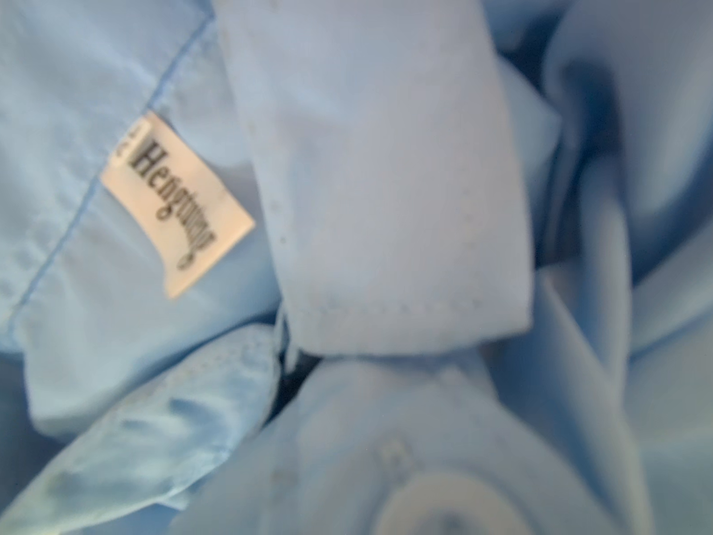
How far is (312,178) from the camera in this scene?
0.212 ft

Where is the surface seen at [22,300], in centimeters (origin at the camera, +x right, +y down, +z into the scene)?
(-8.5, 0.8, 8.1)

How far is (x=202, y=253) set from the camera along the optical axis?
0.073 metres

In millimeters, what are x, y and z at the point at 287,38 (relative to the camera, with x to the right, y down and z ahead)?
(-14, -43, 64)

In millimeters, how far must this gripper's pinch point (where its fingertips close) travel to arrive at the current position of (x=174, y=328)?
66

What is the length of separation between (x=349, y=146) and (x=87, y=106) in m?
0.064

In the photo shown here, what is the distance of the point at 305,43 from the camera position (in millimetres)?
63

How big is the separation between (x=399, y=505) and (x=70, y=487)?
0.298 feet

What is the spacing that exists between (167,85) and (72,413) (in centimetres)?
8.4

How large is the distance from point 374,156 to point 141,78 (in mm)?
58

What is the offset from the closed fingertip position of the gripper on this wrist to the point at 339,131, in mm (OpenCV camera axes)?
(-8, -81, -29)

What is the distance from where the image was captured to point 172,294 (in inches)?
2.91

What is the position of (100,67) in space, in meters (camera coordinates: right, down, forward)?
(-0.058, -0.043, 0.075)

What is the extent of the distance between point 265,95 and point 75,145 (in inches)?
1.95

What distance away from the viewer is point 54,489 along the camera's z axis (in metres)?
0.081

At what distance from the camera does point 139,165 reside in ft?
0.248

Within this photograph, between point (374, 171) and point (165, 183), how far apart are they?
0.051 m

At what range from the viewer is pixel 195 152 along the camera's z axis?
7.5 centimetres

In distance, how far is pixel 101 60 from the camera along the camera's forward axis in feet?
0.244

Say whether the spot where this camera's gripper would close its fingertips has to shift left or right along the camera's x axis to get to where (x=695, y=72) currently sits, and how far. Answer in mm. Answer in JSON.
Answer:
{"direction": "right", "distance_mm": 57}

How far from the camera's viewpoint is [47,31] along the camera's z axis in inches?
2.92
